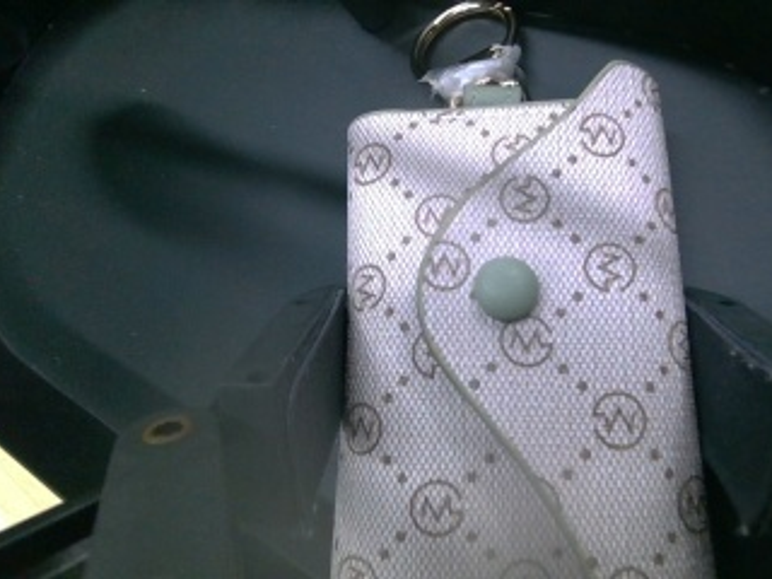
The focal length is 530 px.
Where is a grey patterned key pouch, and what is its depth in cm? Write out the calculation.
Location: (522, 469)
Edge pixels: (351, 320), (683, 320)
Size in pixels = 683 - 351 = 332 px
Actual size: about 5.5 cm
Distance = focal length * actual size / size in pixels = 530 * 5.5 / 332 = 8.8 cm
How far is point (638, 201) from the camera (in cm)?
8.5
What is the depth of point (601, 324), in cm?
8.2
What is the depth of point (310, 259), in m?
0.14
